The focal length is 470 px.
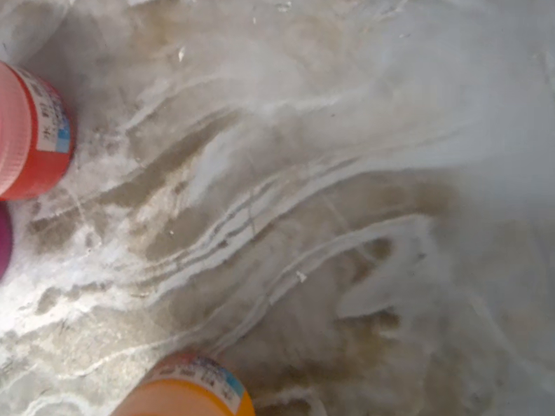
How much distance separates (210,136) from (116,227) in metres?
0.035

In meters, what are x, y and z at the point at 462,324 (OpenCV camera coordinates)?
(0.043, 0.026, 0.122)

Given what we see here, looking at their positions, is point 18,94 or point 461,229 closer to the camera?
point 18,94

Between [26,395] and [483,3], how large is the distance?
156 mm

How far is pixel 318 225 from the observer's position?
0.403ft

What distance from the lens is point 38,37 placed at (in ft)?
0.410

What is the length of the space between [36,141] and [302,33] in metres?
0.070

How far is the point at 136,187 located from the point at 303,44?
0.056 m

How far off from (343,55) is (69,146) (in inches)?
2.95

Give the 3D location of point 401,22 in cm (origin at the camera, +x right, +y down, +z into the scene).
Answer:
(2.8, -4.2, 11.9)

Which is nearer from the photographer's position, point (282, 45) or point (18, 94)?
point (18, 94)

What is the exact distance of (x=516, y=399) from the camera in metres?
0.122

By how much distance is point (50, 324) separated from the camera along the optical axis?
12.9 centimetres

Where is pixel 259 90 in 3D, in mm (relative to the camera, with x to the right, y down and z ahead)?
(-6, -28, 122)

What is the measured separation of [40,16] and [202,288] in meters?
0.085

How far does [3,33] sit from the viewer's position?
125 millimetres

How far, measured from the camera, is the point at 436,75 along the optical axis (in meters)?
0.119

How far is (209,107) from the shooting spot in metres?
0.123

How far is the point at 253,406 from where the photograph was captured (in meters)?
0.125

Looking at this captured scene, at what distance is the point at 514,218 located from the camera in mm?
120

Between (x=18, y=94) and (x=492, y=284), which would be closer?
(x=18, y=94)
